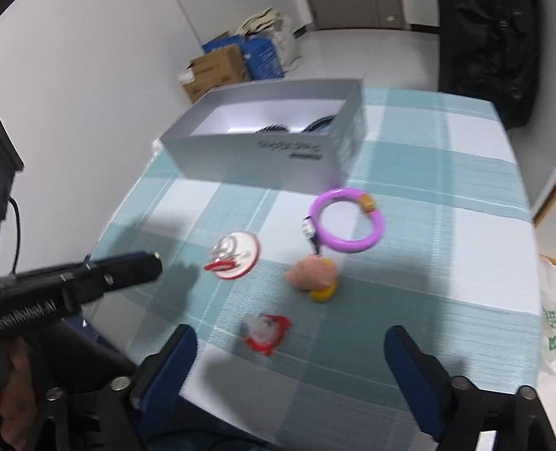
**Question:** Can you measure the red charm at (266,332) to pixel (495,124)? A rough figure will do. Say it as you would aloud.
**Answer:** thirty-one centimetres

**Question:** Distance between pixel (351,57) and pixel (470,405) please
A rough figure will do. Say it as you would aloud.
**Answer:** one hundred eighty centimetres

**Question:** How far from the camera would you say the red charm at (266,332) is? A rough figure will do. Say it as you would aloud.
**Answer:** fifteen centimetres

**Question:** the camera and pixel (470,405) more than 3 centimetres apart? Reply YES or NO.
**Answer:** YES

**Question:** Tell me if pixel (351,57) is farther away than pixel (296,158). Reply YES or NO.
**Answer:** YES

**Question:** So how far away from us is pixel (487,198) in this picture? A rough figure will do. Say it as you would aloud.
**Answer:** sixteen centimetres

